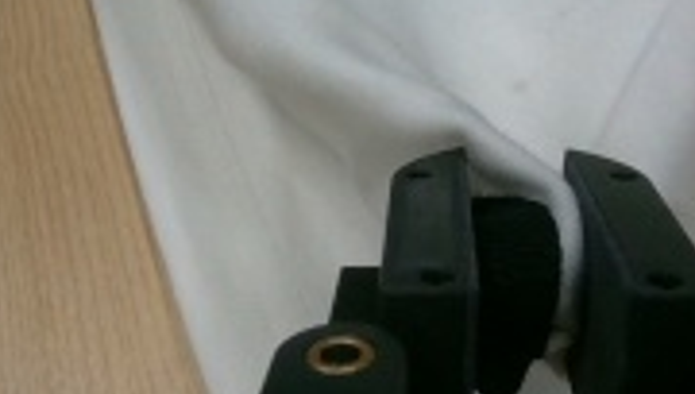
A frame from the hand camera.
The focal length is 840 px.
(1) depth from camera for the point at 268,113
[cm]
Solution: 16.7cm
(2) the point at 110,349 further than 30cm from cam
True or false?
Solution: false
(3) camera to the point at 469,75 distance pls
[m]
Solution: 0.161m
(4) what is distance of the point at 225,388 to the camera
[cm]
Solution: 13.6cm
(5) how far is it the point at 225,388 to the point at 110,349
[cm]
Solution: 2.2cm
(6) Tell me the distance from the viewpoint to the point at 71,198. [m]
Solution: 0.166m
